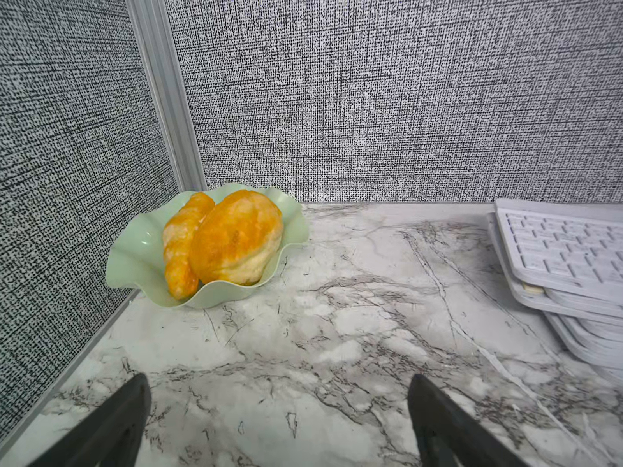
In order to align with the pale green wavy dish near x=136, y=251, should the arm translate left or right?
left
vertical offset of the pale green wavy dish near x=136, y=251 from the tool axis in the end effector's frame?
6.4 centimetres down
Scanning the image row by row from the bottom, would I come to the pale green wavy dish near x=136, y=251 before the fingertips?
no
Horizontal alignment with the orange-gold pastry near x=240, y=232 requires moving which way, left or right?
left
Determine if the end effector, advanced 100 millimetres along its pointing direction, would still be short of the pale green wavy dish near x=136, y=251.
yes
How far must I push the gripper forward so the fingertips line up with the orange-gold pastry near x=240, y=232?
15.5 centimetres
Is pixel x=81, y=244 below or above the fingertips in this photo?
above
